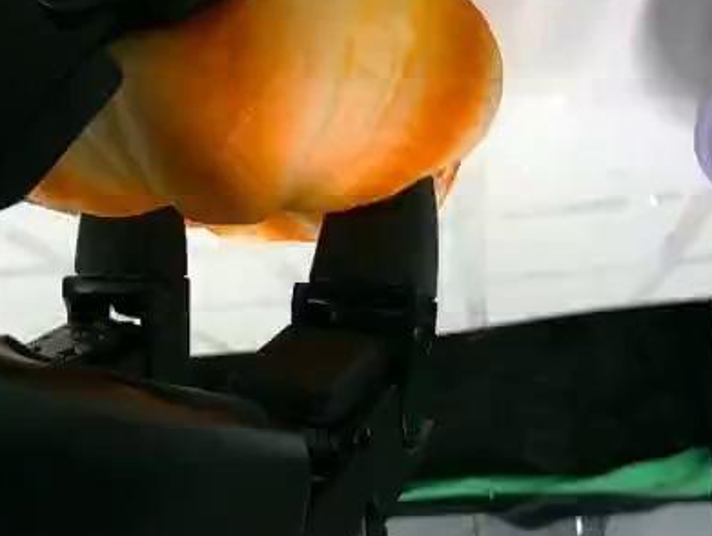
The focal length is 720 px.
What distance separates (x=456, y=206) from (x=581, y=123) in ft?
0.22

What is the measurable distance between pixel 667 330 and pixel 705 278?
385 mm

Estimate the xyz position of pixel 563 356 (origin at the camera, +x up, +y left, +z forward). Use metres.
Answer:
(-0.091, -0.213, 0.750)

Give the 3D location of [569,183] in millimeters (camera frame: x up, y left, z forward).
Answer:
(30, -74, 252)

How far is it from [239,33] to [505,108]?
115 millimetres

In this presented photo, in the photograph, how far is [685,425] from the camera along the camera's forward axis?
72.5cm

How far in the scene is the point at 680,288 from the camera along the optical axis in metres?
0.40

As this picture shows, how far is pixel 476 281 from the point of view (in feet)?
1.22

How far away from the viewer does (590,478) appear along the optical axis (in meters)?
0.74

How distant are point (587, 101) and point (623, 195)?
0.271 ft

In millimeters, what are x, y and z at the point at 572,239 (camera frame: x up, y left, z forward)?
(12, -93, 314)

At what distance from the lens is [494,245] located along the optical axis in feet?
1.03

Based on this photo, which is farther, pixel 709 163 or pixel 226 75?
pixel 709 163

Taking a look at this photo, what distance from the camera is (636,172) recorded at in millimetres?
246

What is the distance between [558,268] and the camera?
35.7cm

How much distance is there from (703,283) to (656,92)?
0.24m

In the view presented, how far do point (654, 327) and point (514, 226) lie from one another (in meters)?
0.52

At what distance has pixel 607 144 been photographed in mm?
224

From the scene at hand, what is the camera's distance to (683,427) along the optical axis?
72.5cm
